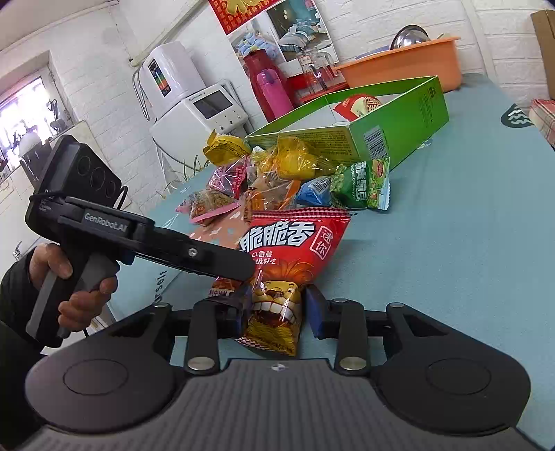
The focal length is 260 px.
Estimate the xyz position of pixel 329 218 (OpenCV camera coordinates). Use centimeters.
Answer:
(3.0, -0.4, 15.3)

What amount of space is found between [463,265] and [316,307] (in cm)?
9.5

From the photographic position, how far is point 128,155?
1.102 meters

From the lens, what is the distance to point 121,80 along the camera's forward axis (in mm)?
1021

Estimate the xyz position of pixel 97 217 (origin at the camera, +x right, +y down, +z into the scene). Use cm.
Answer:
(-10.4, -0.4, 12.1)

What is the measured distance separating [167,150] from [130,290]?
987mm

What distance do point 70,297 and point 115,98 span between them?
130.7 cm

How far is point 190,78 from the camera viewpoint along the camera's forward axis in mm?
899

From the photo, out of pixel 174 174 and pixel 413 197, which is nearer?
pixel 413 197

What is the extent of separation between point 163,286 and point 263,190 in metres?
0.159

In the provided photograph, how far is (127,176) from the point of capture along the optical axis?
1.111 metres

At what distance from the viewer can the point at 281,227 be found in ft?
0.539

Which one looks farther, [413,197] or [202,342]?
[413,197]

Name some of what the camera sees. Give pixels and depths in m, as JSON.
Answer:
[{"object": "teal desk", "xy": [451, 243], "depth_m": 0.140}]

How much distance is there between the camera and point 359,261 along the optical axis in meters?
0.171

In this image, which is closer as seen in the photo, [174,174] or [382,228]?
[382,228]

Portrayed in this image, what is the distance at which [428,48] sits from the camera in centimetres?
34.7

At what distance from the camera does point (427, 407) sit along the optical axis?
0.037 m
